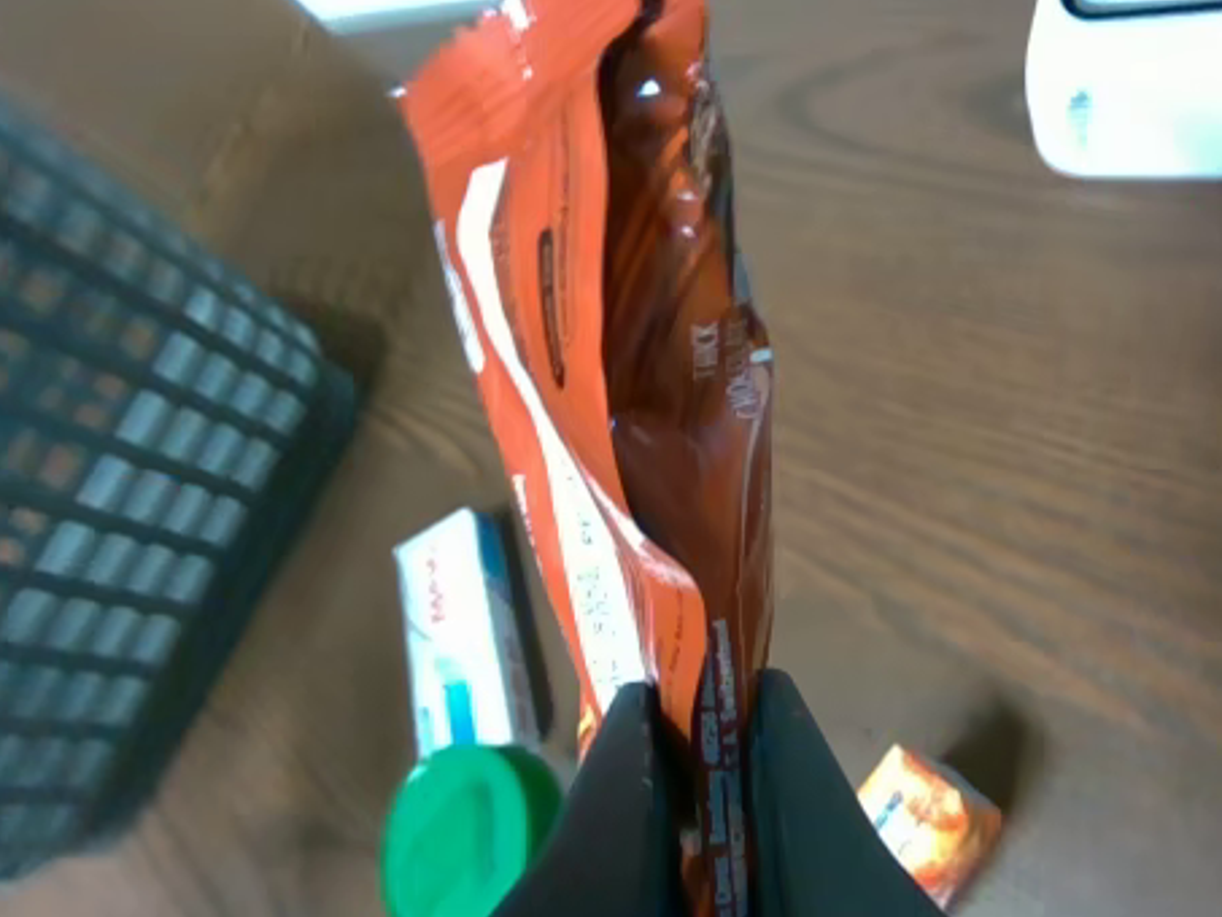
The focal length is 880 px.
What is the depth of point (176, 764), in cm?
50.6
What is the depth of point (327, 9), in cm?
79.8
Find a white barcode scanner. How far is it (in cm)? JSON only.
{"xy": [1169, 36], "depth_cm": 29.4}
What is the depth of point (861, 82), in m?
0.452
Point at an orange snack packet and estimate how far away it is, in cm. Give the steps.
Location: (934, 818)
Edges: (868, 776), (978, 864)
Size in the image = sqrt((978 - 868)**2 + (864 - 776)**2) = 141 px
Physical size ~ 4.1 cm
Distance = focal length * physical size / size in the image = 880 * 4.1 / 141 = 25.6 cm
